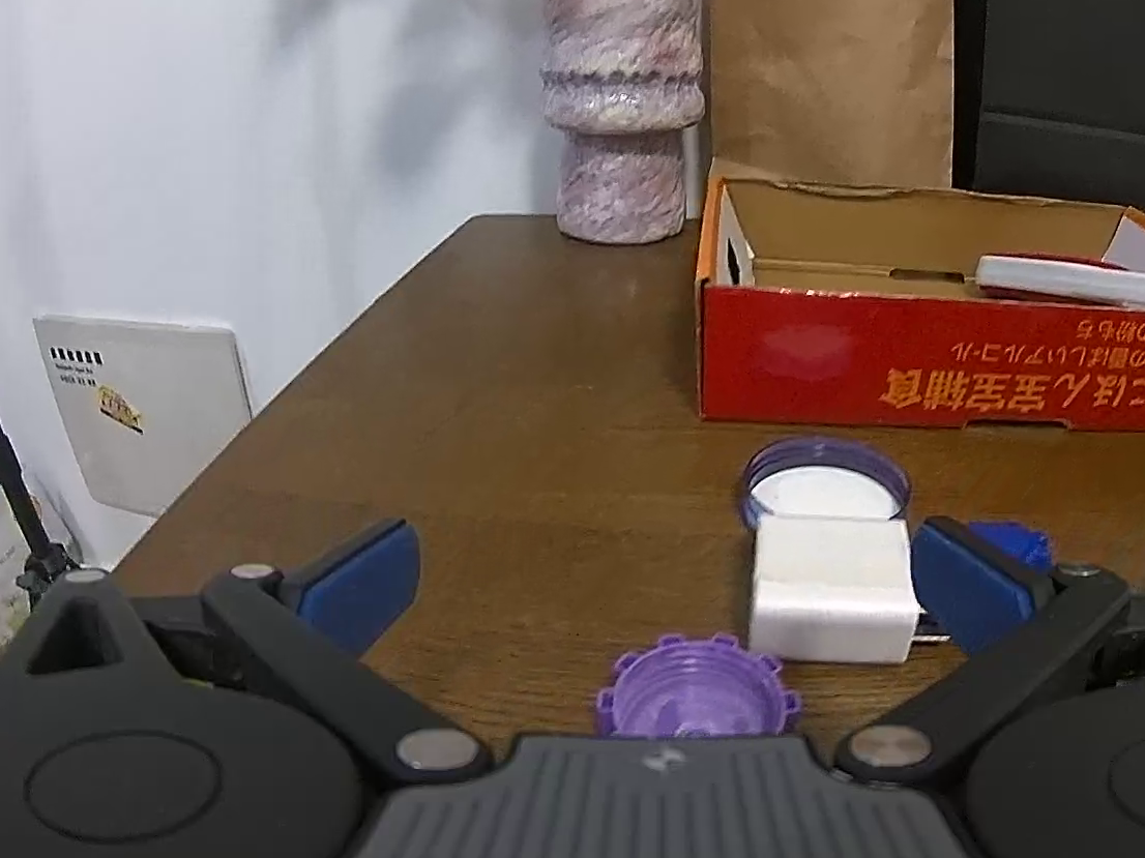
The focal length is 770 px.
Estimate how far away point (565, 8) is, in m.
0.537
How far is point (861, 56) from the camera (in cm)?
57.5
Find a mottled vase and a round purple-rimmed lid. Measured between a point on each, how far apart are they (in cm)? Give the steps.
Mottled vase: pixel (621, 9), depth ≈ 52.7 cm
Round purple-rimmed lid: pixel (800, 476), depth ≈ 32.0 cm
Offset across the image ≈ 30.9 cm
Depth offset = 52.7 - 32.0 = 20.7 cm
Straight-line distance = sqrt(offset across the image^2 + depth offset^2) = sqrt(30.9^2 + 20.7^2) = 37.2 cm
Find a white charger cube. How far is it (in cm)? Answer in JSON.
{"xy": [828, 580], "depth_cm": 22.4}
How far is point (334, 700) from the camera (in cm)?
6.4
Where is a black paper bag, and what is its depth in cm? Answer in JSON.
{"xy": [1105, 13], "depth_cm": 49.8}
